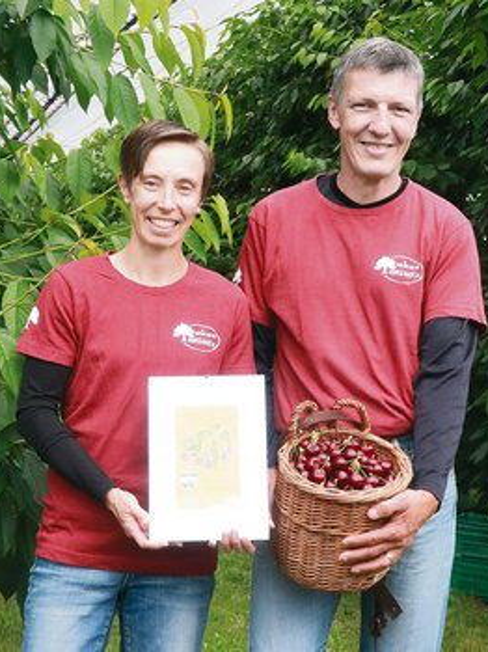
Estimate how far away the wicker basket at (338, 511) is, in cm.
239.3
